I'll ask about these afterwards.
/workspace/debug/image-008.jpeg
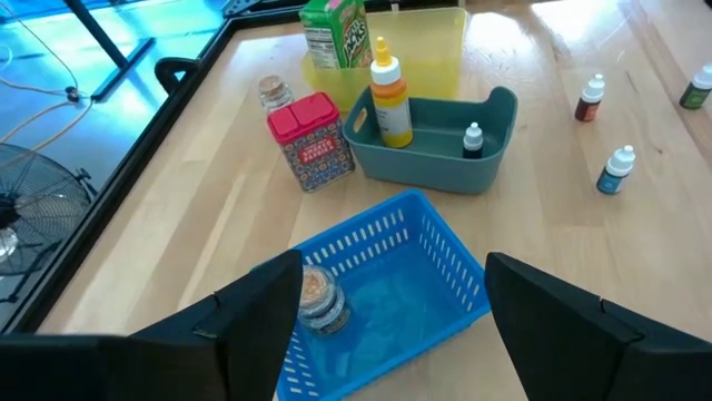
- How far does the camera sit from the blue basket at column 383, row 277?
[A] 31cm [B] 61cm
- [A] 31cm
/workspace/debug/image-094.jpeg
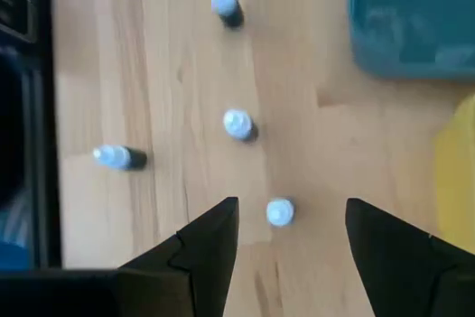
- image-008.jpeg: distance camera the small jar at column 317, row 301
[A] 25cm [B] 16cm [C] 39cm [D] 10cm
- [A] 25cm
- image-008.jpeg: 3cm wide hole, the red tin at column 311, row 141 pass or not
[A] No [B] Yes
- [A] No
